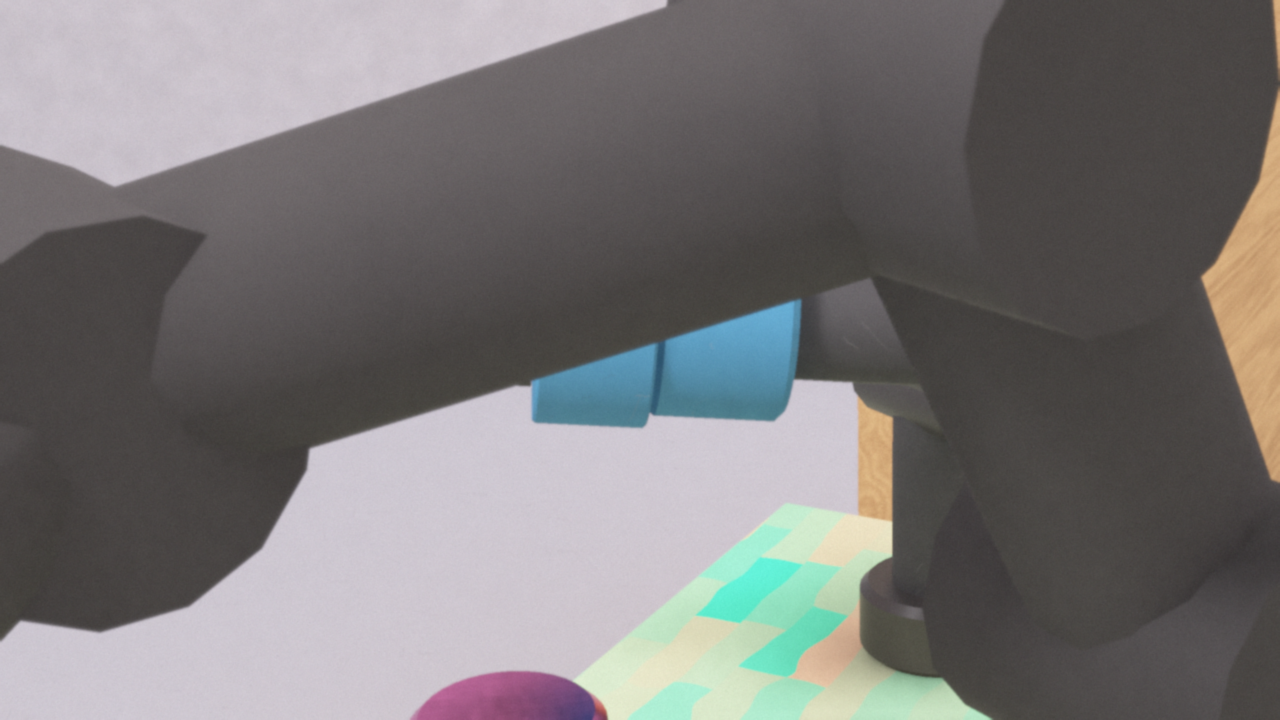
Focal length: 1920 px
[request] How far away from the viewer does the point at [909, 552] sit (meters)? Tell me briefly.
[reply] About 0.885 m.
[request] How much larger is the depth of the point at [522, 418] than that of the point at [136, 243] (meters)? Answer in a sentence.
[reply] Depth difference is 2.842 m.
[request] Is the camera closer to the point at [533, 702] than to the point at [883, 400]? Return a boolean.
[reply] True
